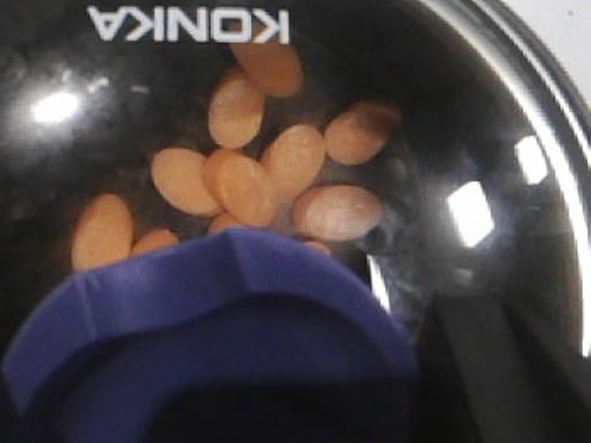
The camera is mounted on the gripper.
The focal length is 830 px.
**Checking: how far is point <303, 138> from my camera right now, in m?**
That's 0.253 m.

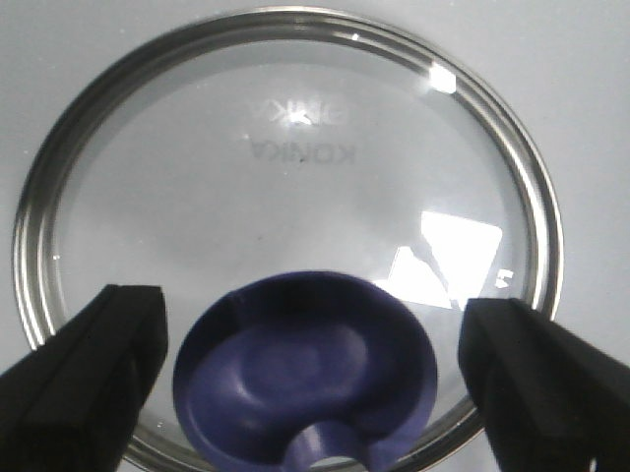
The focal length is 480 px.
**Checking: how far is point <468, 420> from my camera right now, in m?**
That's 0.175 m.

